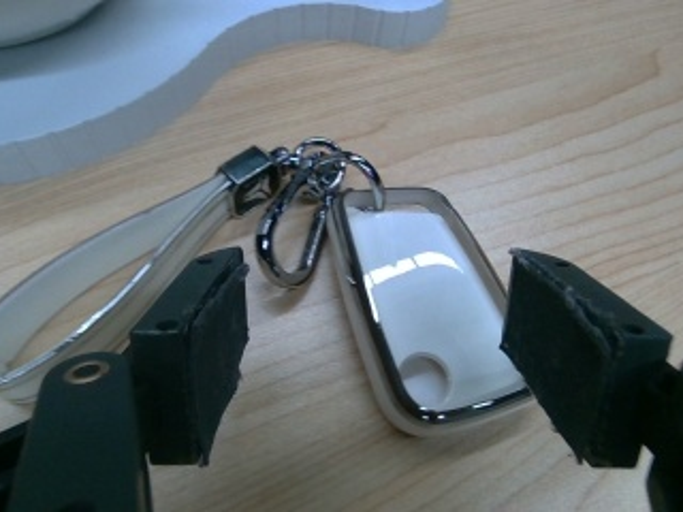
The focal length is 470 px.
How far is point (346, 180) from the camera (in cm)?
15.0
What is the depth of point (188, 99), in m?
0.16
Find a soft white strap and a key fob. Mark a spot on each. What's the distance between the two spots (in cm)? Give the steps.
Soft white strap: at (171, 229), depth ≈ 12.7 cm
Key fob: at (419, 282), depth ≈ 11.9 cm
Difference in the image plane ≈ 6.8 cm
Depth difference = 12.7 - 11.9 = 0.8 cm
Distance = √(difference in the image plane² + depth difference²) = √(6.8² + 0.8²) = 6.8 cm
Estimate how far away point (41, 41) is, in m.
0.15
